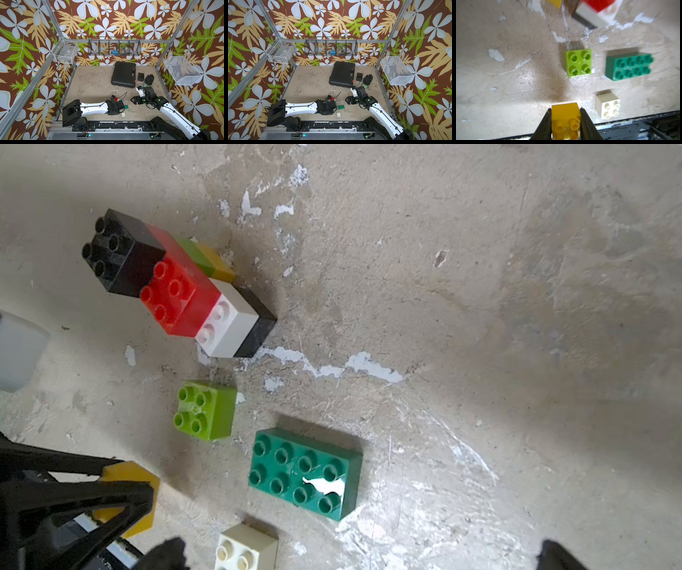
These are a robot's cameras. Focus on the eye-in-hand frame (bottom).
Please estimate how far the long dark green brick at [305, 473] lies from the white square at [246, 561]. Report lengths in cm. 6.6
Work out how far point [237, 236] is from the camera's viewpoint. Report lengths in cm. 27.6
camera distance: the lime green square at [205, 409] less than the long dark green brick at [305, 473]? No.
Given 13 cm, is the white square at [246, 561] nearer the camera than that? No.
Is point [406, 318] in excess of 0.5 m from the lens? No.
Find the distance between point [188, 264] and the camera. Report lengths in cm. 22.8
